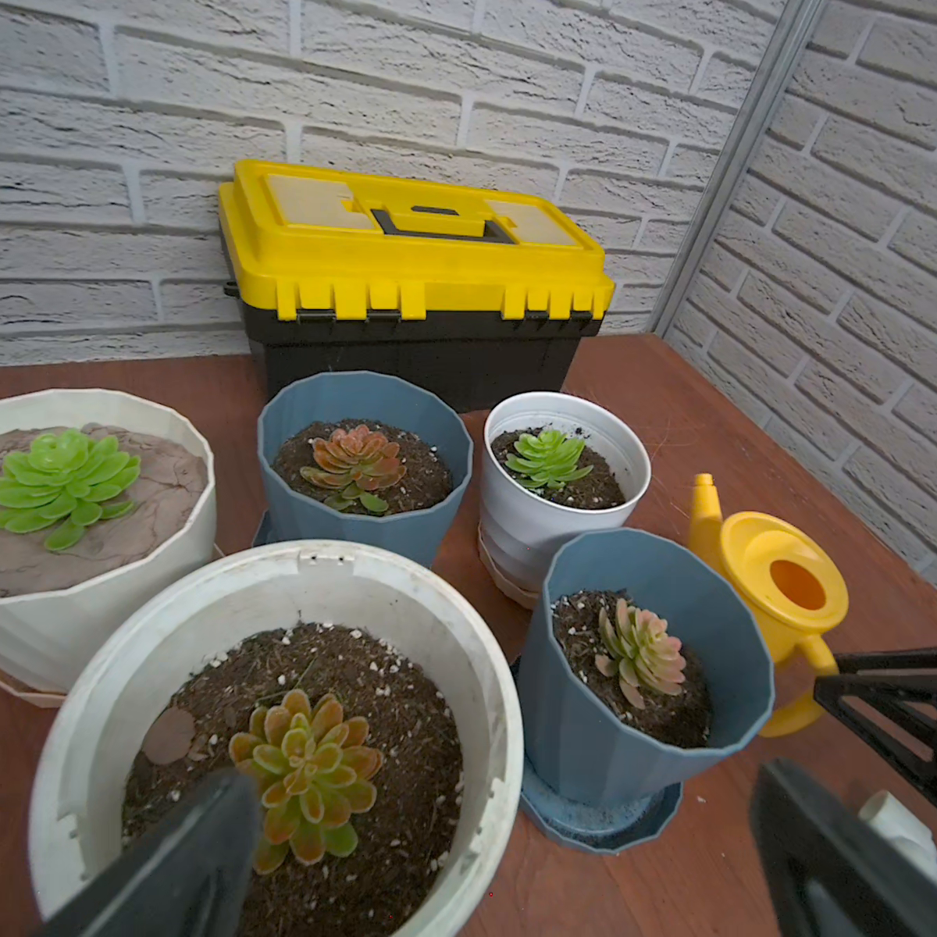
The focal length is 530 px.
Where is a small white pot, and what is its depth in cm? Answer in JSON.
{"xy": [39, 635], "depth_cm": 24.0}
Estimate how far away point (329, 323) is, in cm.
44.3
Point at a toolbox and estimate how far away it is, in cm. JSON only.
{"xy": [450, 287], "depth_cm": 46.8}
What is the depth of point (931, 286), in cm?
62.3
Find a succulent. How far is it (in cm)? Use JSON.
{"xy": [55, 486], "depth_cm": 25.9}
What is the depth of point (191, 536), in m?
0.270
